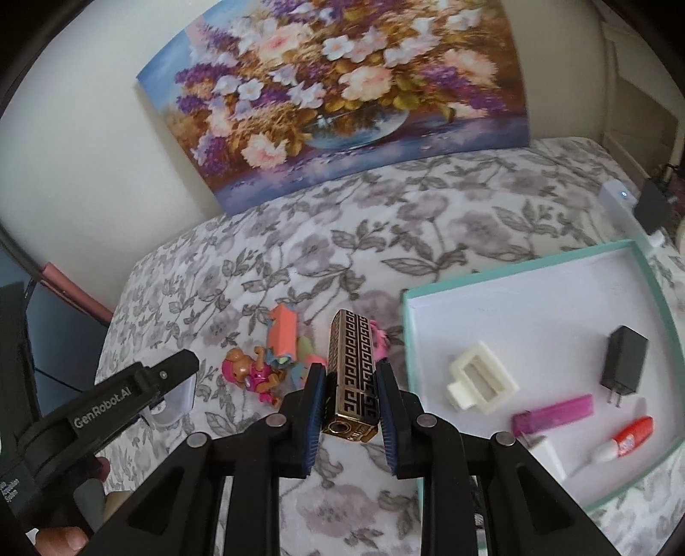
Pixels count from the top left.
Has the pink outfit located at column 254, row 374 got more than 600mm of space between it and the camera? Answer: No
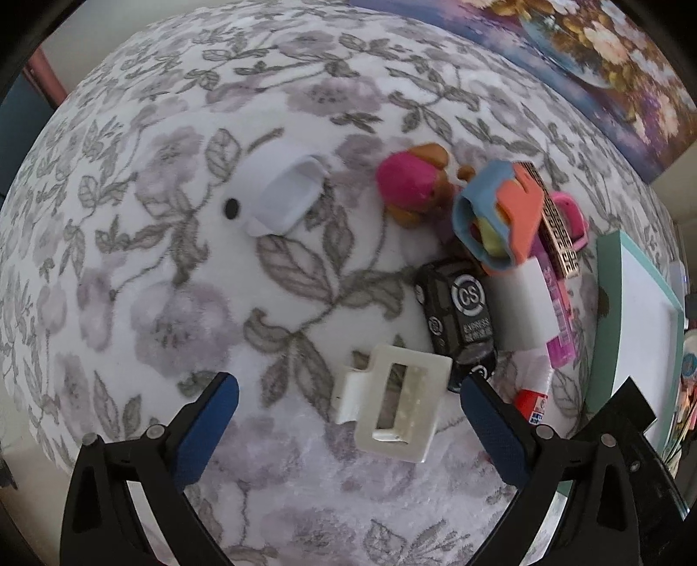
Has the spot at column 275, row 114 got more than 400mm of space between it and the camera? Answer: No
